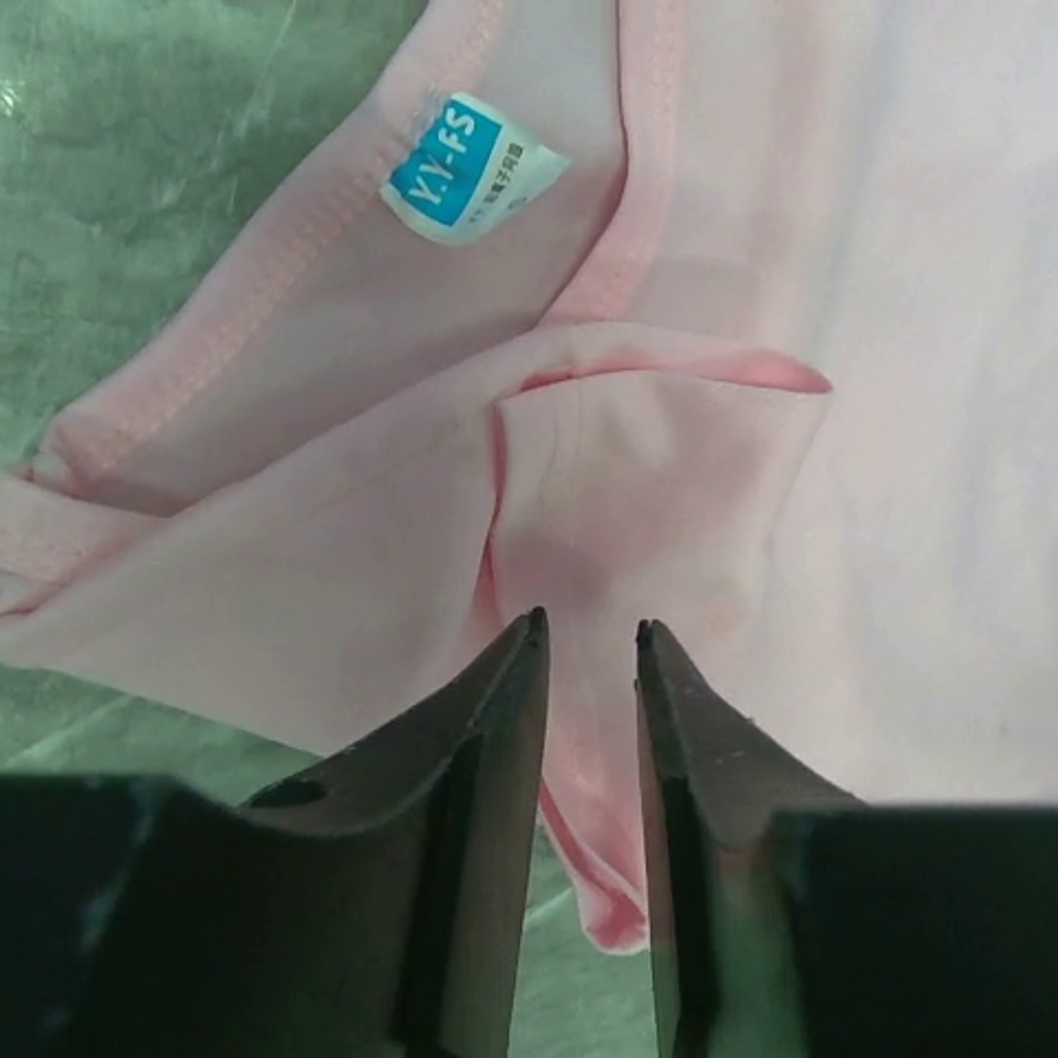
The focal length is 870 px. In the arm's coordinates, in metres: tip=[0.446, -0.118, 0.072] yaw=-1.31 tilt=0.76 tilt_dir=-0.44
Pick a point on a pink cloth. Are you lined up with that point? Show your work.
Pink cloth: pixel (895, 364)
Going straight down, the gripper lands at: (491, 558)
Error right in the image: about 0.126 m
Error up in the image: about 0.033 m
Image right, in the arm's axes = (cos(yaw), sin(yaw)) = (cos(-1.31), sin(-1.31)) = (0.258, -0.966)
Image up, in the arm's axes = (-sin(yaw), cos(yaw)) = (0.966, 0.258)
Move = error right * image right + error up * image up = 0.126 * (0.258, -0.966) + 0.033 * (0.966, 0.258) = (0.064, -0.113) m
Target = tip + move = (0.446, -0.118) + (0.064, -0.113) = (0.510, -0.231) m
Distance to move = sqrt(0.064^2 + (-0.113)^2) = 0.130 m
Lined up (within 0.02 m)? 0.130 >= 0.02, so no
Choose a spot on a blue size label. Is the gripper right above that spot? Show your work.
Blue size label: pixel (444, 170)
Going straight down, the gripper lands at: (491, 558)
Error right in the image: about -0.008 m
Error up in the image: about 0.077 m
Image right, in the arm's axes = (cos(yaw), sin(yaw)) = (cos(-1.31), sin(-1.31)) = (0.258, -0.966)
Image up, in the arm's axes = (-sin(yaw), cos(yaw)) = (0.966, 0.258)
Move = error right * image right + error up * image up = -0.008 * (0.258, -0.966) + 0.077 * (0.966, 0.258) = (0.072, 0.028) m
Target = tip + move = (0.446, -0.118) + (0.072, 0.028) = (0.518, -0.090) m
Distance to move = sqrt(0.072^2 + 0.028^2) = 0.077 m
Lined up (within 0.02 m)? 0.077 >= 0.02, so no
